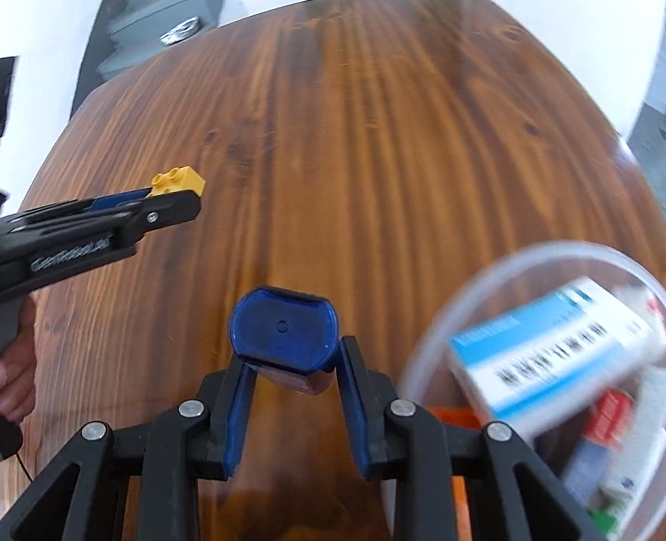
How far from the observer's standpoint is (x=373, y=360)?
0.20m

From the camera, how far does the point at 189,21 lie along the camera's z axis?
1051mm

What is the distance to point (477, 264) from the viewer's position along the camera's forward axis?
20.9 cm

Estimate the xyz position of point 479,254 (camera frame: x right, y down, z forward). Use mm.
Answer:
(101, -10, 211)

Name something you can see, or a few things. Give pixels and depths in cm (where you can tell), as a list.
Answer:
- blue-capped container [282,332]: 8.4 cm
- clear plastic bowl [542,261]
- brick [178,181]: 17.0 cm
- blue-and-white barcoded box [558,352]: 12.7 cm

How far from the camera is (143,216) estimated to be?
132 millimetres

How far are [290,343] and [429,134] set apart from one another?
0.25 metres

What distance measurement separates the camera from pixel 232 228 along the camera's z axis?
0.876ft

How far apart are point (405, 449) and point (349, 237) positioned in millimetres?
183

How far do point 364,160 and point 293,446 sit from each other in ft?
0.74

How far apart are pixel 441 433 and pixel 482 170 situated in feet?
0.75

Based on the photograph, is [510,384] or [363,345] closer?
[510,384]

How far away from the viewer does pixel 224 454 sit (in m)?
0.06

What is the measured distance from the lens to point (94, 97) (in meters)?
0.58

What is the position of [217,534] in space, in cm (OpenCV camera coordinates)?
(-7.2, 18.2, 15.9)

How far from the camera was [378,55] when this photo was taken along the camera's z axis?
342 millimetres

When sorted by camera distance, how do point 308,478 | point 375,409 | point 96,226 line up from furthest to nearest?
point 308,478 → point 96,226 → point 375,409

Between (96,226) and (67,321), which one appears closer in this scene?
(96,226)
